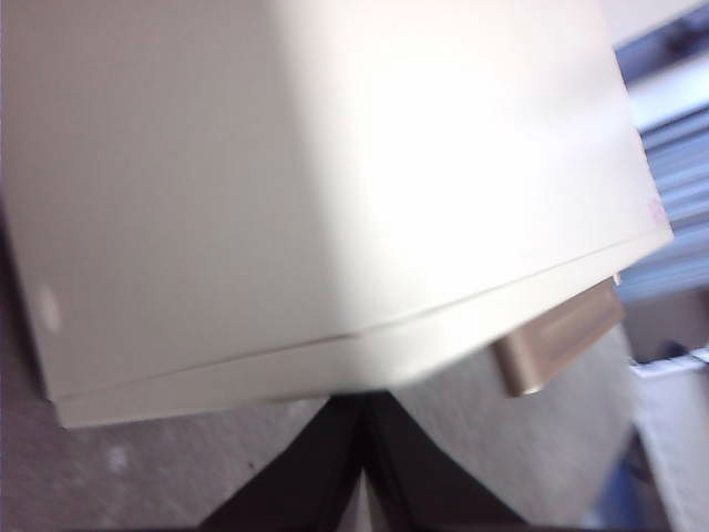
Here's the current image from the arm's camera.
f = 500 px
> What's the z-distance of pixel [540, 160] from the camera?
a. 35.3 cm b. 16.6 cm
b. 16.6 cm
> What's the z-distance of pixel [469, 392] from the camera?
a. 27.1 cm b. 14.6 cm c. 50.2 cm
c. 50.2 cm
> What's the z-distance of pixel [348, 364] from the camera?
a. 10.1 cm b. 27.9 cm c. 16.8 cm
a. 10.1 cm
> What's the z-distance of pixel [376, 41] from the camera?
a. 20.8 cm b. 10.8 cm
b. 10.8 cm
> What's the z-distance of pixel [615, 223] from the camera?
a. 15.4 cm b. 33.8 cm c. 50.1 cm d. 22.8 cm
d. 22.8 cm
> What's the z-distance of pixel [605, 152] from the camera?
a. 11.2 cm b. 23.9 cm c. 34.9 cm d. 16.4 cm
b. 23.9 cm
